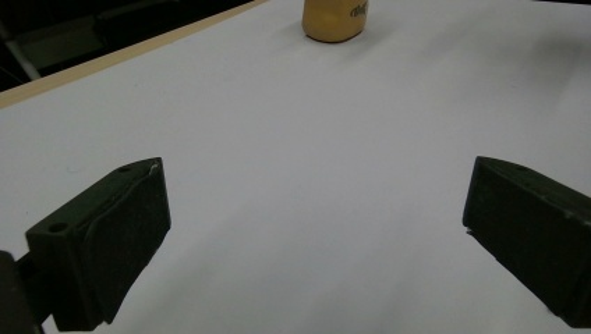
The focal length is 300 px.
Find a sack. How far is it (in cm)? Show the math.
Position in the image: (335, 17)
Opposite edges: (303, 21), (365, 21)
Span in the image = 365 − 303 = 62 px
Physical span ≈ 7.7 cm
Distance = focal length × physical span ÷ span in the image = 300 × 7.7 ÷ 62 = 37.3 cm
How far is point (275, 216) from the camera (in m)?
0.182
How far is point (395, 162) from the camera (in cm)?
21.2
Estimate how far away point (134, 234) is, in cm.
7.5
